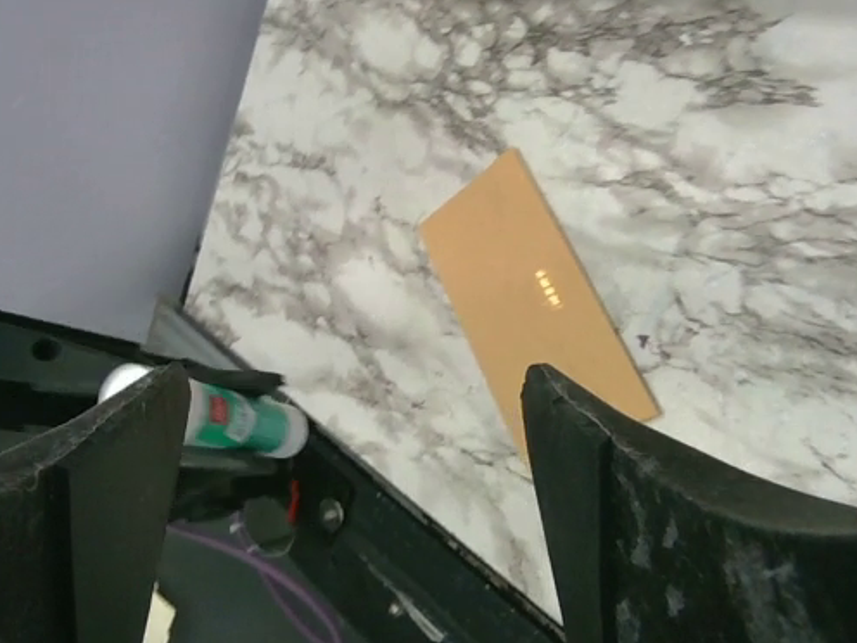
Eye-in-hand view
* **the green glue stick L/R:** left
* **the green glue stick camera distance (mm):** 207
